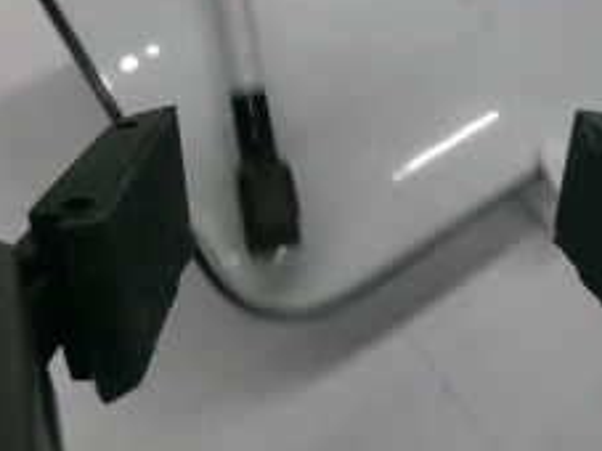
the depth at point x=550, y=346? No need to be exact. Point x=550, y=346 sits 191mm from the camera.
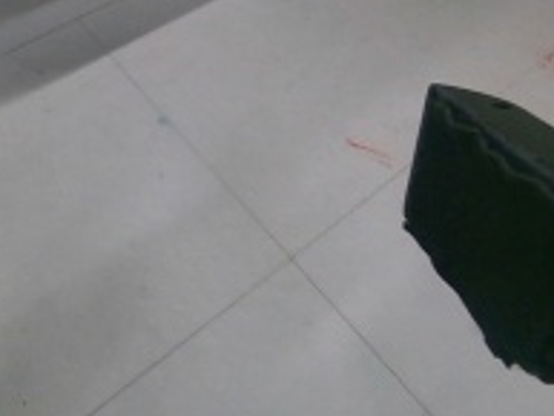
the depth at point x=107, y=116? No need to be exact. Point x=107, y=116 sits 160mm from the camera.
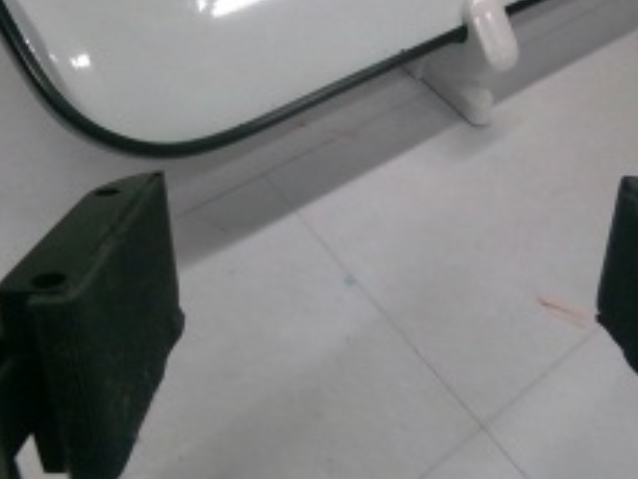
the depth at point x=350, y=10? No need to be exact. Point x=350, y=10 sits 164mm from the camera.
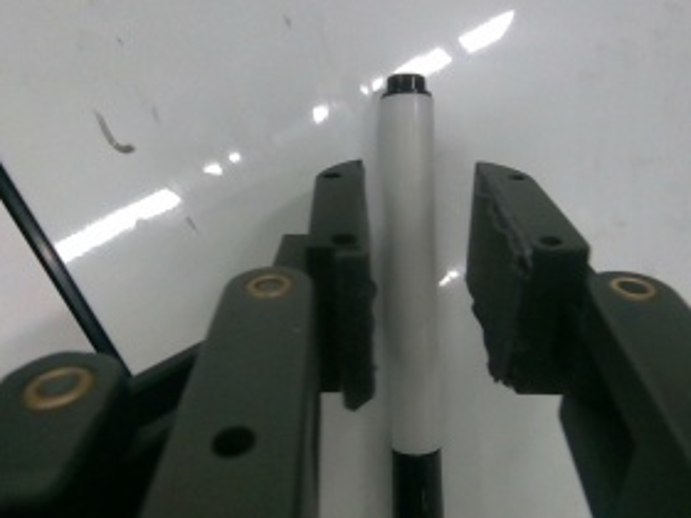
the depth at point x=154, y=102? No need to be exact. Point x=154, y=102 sits 102mm from the camera.
